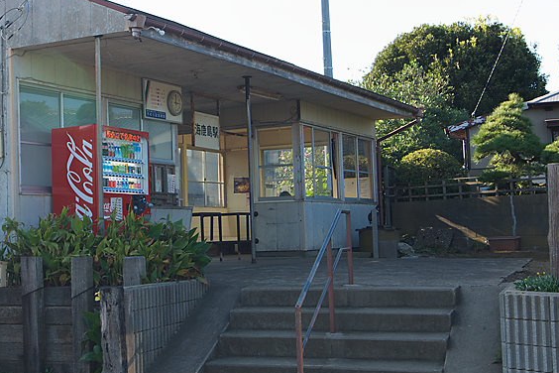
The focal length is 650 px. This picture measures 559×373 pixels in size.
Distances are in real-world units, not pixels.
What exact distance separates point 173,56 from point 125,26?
4.71 ft

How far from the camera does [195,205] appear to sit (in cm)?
1395

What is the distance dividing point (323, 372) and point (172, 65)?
18.2 feet

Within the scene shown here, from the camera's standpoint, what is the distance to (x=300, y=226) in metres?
12.3

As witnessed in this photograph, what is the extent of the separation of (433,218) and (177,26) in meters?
10.1

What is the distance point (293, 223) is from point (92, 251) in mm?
5659

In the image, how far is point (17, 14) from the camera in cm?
856

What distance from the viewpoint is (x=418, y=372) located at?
216 inches

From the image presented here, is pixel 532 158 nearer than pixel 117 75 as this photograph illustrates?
No

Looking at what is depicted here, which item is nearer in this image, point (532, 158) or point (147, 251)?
point (147, 251)

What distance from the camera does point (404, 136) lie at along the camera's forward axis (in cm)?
2734

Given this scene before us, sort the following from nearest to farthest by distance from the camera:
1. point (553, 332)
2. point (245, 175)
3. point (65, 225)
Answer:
1. point (553, 332)
2. point (65, 225)
3. point (245, 175)

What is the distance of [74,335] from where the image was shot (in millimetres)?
6585

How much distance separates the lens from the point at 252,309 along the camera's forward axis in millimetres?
6947

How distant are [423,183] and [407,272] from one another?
8518mm

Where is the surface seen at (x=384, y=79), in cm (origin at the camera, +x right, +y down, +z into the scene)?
(519, -529, 3247)

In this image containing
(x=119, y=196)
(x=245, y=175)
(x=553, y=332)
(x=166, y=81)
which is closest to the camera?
(x=553, y=332)

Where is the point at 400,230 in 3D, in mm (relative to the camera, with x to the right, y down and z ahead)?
(3091, 1123, 16586)

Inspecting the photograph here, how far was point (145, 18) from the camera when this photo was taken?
7.55 metres

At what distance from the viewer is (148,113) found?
1029cm

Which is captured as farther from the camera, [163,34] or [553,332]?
[163,34]

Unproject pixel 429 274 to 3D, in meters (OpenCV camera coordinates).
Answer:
(1.92, 1.12, 8.32)

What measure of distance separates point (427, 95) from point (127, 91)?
22.6 m
